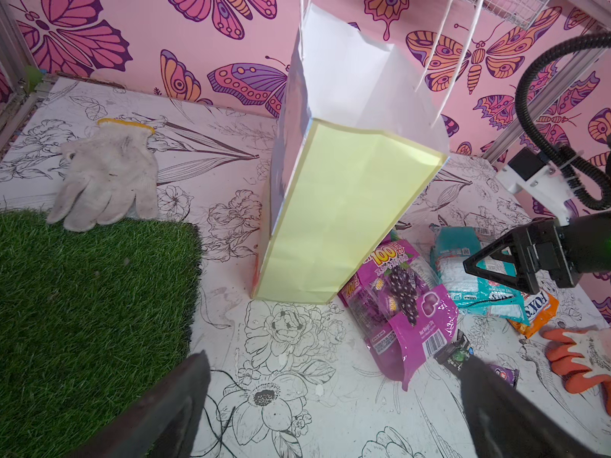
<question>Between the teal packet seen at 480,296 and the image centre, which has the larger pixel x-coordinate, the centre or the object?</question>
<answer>the object</answer>
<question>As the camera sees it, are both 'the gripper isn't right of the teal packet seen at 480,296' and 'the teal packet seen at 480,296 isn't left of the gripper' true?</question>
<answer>yes</answer>
